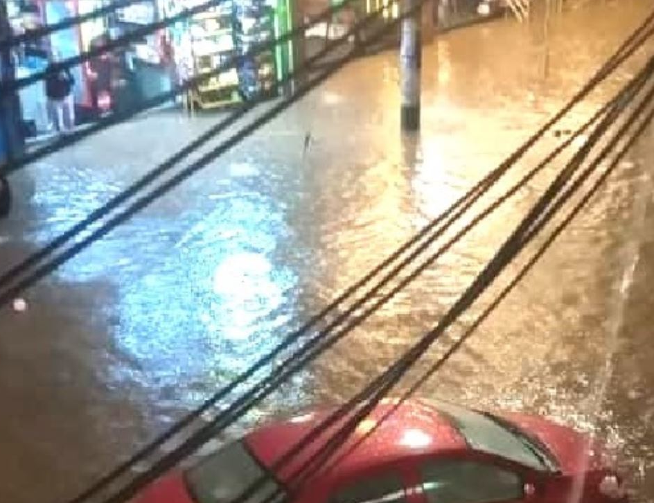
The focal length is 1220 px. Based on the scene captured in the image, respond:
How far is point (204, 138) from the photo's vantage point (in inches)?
129

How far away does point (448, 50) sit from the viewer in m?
20.8

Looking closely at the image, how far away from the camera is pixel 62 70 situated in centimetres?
276

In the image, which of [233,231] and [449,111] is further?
[449,111]

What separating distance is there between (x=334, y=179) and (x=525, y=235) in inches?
454

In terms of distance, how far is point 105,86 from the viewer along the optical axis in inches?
672

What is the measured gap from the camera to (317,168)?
1551cm

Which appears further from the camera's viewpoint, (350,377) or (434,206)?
(434,206)

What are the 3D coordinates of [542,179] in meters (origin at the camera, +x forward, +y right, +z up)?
(15.49, 2.76, 0.92)

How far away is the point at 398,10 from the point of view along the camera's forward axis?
19.1m

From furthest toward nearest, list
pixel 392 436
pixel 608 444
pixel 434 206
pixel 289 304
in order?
1. pixel 434 206
2. pixel 289 304
3. pixel 608 444
4. pixel 392 436

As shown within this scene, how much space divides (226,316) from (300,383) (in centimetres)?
146

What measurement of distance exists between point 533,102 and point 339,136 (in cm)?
321

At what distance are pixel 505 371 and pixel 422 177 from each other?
4957 mm

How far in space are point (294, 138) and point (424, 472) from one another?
9483 millimetres

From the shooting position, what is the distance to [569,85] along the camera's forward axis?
60.9 feet

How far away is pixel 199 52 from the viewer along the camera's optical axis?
17.3 meters

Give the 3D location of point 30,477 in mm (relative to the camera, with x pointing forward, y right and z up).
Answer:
(9299, -2228, -1701)

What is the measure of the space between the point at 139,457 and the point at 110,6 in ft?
4.79

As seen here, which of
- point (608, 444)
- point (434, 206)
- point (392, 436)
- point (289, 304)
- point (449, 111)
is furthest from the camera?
point (449, 111)

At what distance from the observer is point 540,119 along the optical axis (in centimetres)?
1727

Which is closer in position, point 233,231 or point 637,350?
point 637,350

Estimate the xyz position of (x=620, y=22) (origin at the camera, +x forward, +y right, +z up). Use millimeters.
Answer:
(22191, 5374, 4198)
